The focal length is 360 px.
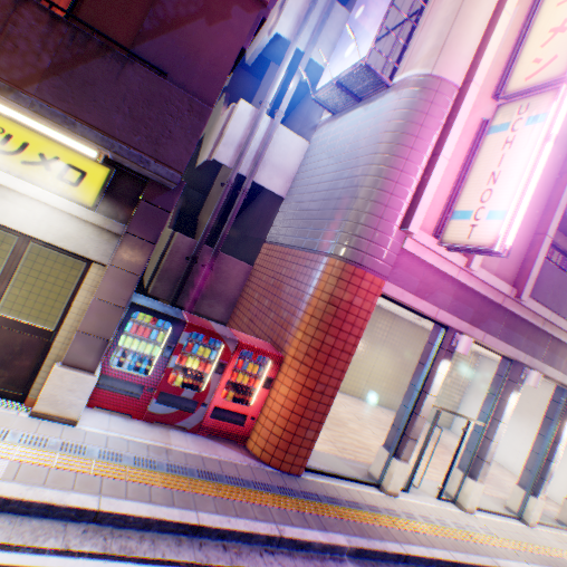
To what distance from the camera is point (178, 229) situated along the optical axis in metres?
15.1

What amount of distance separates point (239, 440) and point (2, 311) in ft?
19.5

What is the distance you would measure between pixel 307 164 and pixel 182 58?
681 centimetres

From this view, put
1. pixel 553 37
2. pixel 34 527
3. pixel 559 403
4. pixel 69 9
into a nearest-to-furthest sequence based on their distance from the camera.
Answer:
pixel 34 527, pixel 69 9, pixel 553 37, pixel 559 403

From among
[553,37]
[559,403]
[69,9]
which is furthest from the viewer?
[559,403]

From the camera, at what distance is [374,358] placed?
17685 mm

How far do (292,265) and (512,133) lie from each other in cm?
552

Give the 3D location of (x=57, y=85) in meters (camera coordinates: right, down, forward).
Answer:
(-2.86, -2.52, 4.26)

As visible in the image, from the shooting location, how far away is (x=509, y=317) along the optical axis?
31.4ft

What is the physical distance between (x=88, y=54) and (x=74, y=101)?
635 millimetres

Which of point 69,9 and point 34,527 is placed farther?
point 69,9

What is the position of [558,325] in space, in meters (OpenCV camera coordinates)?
(7.51, 1.09, 10.08)

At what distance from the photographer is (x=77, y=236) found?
5451 mm

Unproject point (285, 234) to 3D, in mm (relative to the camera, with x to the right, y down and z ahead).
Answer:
(46, -1485, 10567)

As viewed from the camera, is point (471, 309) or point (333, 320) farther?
point (471, 309)

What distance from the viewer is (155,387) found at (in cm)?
696

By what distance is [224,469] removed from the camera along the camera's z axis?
22.3 ft

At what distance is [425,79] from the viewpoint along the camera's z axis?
765 centimetres

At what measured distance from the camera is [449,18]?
7673 millimetres

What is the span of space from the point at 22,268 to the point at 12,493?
5.27 m

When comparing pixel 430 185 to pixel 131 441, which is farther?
pixel 430 185

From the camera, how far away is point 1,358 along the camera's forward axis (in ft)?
18.3

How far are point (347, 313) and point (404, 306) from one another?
66.9 inches
